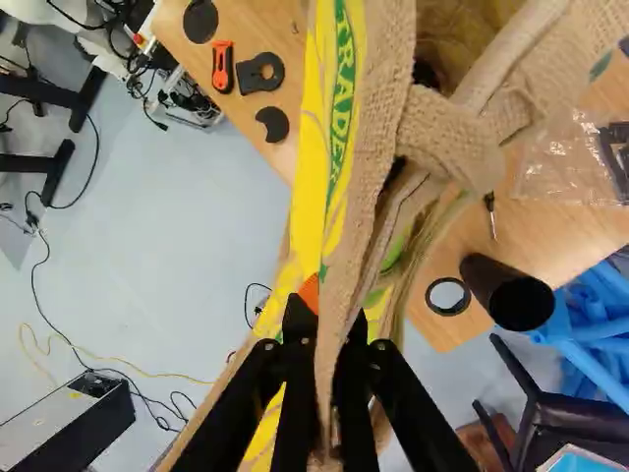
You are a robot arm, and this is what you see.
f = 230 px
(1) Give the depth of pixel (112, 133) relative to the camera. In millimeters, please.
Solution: 1447 mm.
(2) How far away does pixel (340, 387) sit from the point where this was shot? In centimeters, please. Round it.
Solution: 10 cm.
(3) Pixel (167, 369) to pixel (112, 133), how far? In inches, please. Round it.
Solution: 67 in.
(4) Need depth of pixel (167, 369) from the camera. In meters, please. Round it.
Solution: 1.80 m.
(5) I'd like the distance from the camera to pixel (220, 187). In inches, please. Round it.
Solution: 54 in.
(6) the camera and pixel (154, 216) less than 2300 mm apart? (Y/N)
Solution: Y.
